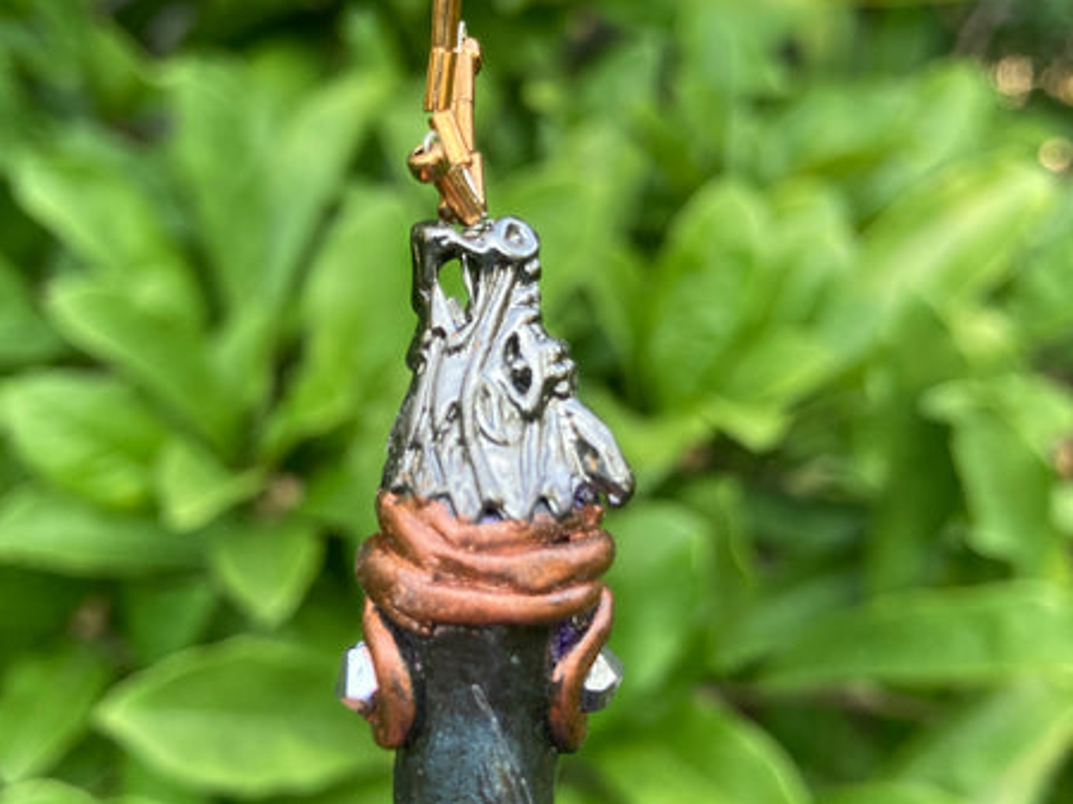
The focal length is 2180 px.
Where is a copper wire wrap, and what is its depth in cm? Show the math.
Location: (482, 592)
Endpoints: (368, 597), (611, 595)
Size in pixels = sqrt((611 - 368)^2 + (597 - 595)^2) = 243 px
Actual size: about 2.4 cm
Depth = focal length * actual size / size in pixels = 2180 * 2.4 / 243 = 21.5 cm
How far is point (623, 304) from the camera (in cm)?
43.0
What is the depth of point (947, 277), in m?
0.446
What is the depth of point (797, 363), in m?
0.400
